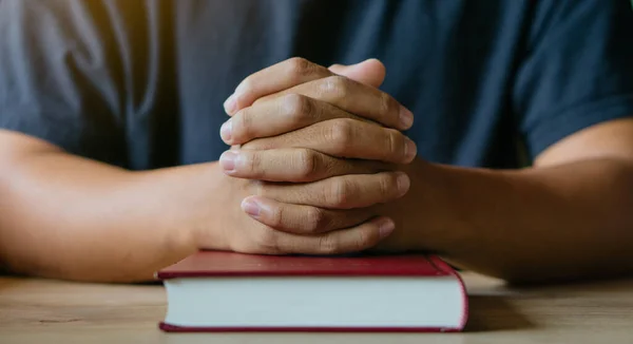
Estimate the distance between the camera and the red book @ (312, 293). 18.0 in.
